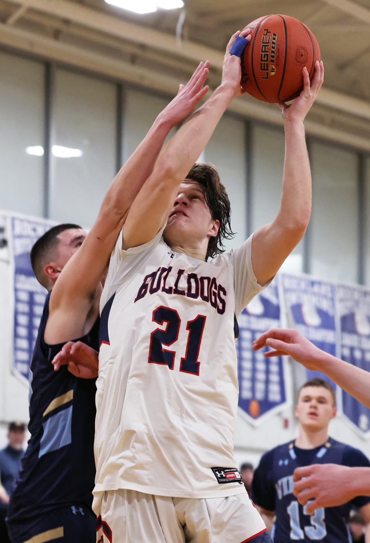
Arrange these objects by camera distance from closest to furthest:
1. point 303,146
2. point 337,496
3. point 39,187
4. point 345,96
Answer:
1. point 337,496
2. point 303,146
3. point 39,187
4. point 345,96

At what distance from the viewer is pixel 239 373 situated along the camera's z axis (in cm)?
2245

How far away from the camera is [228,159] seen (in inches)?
967

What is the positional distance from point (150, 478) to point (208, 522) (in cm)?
26

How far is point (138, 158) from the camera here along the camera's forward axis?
5.95 m

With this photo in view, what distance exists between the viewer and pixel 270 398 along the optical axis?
23.0 meters

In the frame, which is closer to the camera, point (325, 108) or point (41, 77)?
point (41, 77)

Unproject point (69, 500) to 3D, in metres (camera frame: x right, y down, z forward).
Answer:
(-0.53, 1.05, 6.36)

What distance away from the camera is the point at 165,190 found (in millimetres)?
5649

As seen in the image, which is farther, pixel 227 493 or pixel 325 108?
pixel 325 108

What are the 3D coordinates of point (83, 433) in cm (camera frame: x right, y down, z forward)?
(-48, 76, 651)

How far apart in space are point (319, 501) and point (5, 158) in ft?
51.4

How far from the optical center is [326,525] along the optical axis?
34.6 ft

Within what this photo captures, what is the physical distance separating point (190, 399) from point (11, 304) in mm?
13475

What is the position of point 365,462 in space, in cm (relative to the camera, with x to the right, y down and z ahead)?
(137, 145, 1050)

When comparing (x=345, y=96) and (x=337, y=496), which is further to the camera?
(x=345, y=96)

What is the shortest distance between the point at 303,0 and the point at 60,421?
15731 mm

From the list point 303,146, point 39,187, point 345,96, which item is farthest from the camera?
point 345,96

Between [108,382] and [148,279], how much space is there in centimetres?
49

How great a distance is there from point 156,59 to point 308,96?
56.2 feet

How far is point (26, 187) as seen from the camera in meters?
20.4

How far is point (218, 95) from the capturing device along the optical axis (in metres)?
6.00

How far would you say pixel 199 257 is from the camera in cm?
632
